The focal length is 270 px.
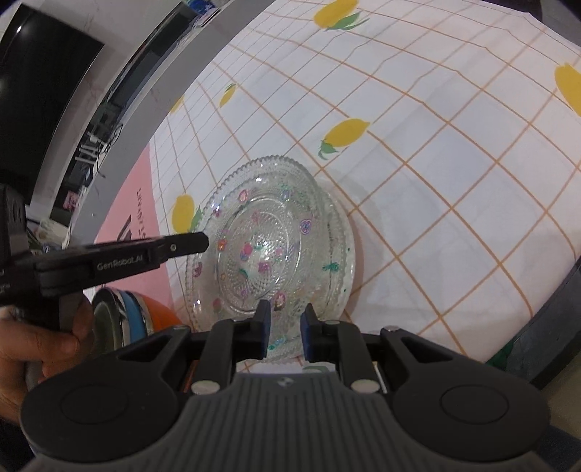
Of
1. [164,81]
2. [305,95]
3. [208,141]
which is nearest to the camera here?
[305,95]

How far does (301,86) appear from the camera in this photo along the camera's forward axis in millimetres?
277

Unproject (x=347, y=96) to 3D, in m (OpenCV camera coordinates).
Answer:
(0.059, -0.143, 0.235)

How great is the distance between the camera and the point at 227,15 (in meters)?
1.028

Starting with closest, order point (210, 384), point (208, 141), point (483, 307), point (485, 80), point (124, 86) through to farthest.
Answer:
point (210, 384), point (483, 307), point (485, 80), point (208, 141), point (124, 86)

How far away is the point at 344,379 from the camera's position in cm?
6.0

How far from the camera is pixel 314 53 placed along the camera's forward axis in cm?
28.3

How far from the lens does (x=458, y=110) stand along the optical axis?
0.551 feet

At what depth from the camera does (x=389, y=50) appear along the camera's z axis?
8.67 inches

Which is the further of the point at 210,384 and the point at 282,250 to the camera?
the point at 282,250

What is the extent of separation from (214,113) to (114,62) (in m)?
1.448

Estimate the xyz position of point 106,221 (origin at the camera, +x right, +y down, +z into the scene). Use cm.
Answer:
(-45.0, -5.5, 57.2)

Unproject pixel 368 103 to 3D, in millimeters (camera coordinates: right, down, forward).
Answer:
(74, -128, 219)

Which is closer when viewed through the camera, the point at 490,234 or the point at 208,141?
the point at 490,234

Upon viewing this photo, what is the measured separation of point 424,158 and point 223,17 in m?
1.469

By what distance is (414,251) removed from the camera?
0.551 feet

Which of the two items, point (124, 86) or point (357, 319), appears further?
point (124, 86)

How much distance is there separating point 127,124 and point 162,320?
1.484 m

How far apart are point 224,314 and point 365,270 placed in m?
0.107

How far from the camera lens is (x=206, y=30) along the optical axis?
3.461 ft

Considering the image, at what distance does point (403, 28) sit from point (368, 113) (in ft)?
0.465

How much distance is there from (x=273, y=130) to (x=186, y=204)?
0.150m

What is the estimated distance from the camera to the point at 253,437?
40mm
